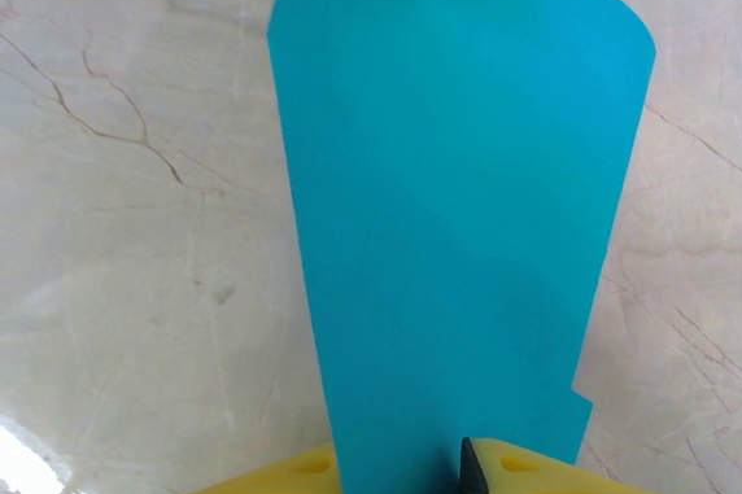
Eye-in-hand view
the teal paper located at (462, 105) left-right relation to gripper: Right
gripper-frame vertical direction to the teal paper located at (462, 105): Up
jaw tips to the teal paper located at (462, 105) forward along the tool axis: 61mm
